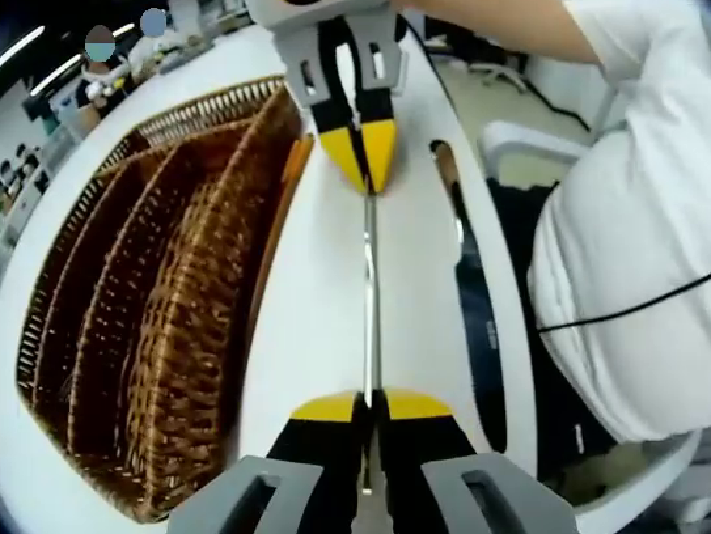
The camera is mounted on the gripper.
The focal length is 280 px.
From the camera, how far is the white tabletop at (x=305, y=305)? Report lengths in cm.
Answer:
Maybe 14.6 centimeters.
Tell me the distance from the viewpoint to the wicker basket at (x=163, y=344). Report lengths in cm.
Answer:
I'd estimate 8.7 centimeters.
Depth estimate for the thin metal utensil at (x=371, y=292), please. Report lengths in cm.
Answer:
Its depth is about 14.7 centimeters.
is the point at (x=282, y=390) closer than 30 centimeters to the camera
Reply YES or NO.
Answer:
YES
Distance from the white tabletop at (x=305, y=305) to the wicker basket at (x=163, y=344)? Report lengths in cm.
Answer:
roughly 7.8 centimeters
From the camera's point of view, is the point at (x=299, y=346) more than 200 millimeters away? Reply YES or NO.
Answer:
NO
